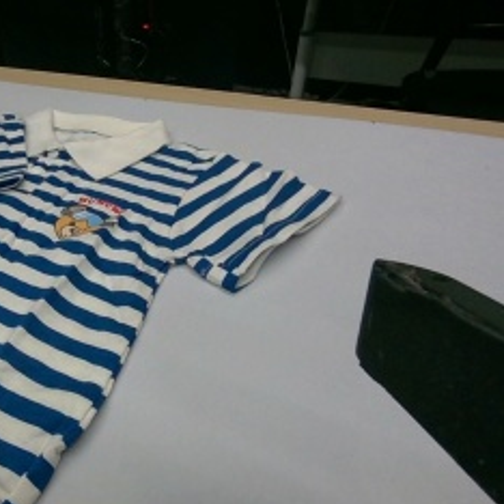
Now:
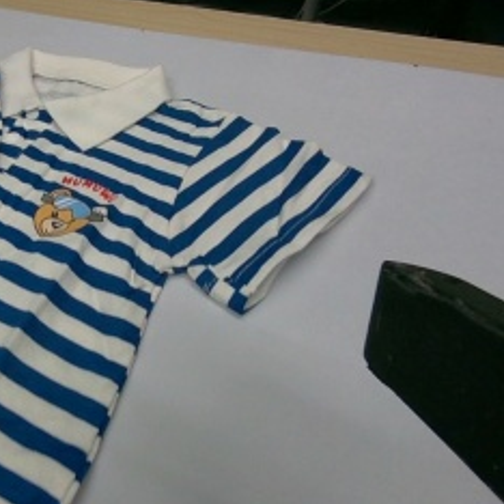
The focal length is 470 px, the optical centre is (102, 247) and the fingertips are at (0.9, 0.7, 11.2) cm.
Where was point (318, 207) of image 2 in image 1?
[296, 216]
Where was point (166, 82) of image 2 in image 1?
[167, 132]
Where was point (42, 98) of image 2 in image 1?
[61, 143]
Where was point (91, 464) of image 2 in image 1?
[106, 397]
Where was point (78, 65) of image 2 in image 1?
[92, 120]
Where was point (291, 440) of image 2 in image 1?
[280, 380]
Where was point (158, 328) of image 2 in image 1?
[162, 302]
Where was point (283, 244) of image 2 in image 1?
[267, 238]
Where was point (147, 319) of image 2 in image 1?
[153, 295]
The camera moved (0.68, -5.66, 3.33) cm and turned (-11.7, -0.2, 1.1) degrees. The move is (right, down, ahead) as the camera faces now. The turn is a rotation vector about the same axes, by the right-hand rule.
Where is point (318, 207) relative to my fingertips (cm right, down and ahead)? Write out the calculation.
Same point in image 1: (296, 216)
Lens distortion: small
Without the rotation = (296, 216) rotated by (11.7, 0.2, -1.1) degrees = (303, 113)
Disparity in y = 113 - 207 = -94 px
Pixels from centre = 113 - 247 = -134 px
Depth = (focal length · move down - pixels from centre · move ahead) / disparity = (470 · (-5.66) - (-134) · 3.33) / (-94) = (-2660.2 - (-446.22)) / (-94) = -2213.98 / (-94) = 23.6 cm
Right of the camera = (x - centre x) · depth / focal length = (318 - 102) · 23.6 / 470 = 10.8 cm
Down from the camera = (y - centre y) · depth / focal length = (207 - 247) · 23.6 / 470 = -2.0 cm
Offset = (right, down, depth) - fingertips = (10.8, -2.0, 23.6) - (0.9, 0.7, 11.2) = (9.9, -2.7, 12.4) cm
Between the fingers? no
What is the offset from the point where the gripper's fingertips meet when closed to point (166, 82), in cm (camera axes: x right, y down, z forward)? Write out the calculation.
Same point in image 1: (167, 132)
Lens distortion: small
Without the rotation = (167, 132) rotated by (11.7, 0.2, -1.1) degrees = (170, 22)
Disparity in y = 22 - 82 = -60 px
Pixels from centre = 22 - 247 = -225 px
Depth = (focal length · move down - pixels from centre · move ahead) / disparity = (470 · (-5.66) - (-225) · 3.33) / (-60) = (-2660.2 - (-749.25)) / (-60) = -1910.95 / (-60) = 31.8 cm
Right of the camera = (x - centre x) · depth / focal length = (166 - 102) · 31.8 / 470 = 4.3 cm
Down from the camera = (y - centre y) · depth / focal length = (82 - 247) · 31.8 / 470 = -11.2 cm
Offset = (right, down, depth) - fingertips = (4.3, -11.2, 31.8) - (0.9, 0.7, 11.2) = (3.4, -11.9, 20.6) cm
Between the fingers? no
